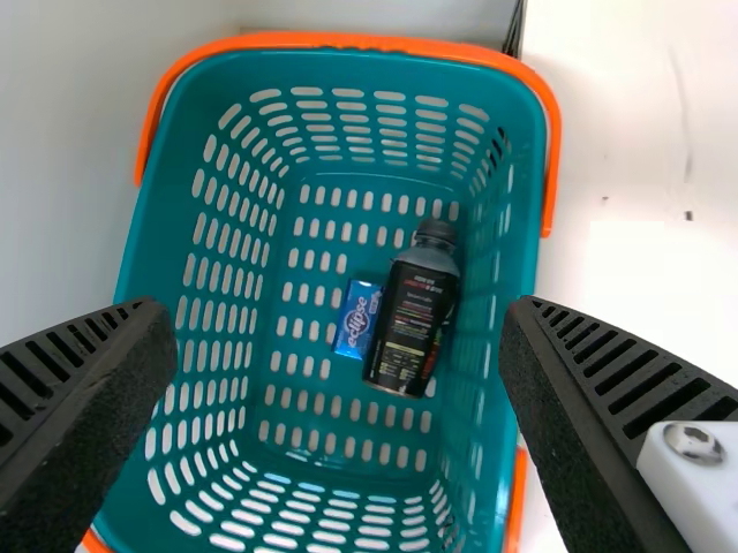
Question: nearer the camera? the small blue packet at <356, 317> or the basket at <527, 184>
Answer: the basket

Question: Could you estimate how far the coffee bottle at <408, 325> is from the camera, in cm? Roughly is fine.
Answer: 40 centimetres

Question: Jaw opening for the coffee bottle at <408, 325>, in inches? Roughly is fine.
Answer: 3 inches

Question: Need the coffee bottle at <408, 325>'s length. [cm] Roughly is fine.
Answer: 16 centimetres

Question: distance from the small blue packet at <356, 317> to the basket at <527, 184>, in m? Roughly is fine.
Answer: 0.23 metres

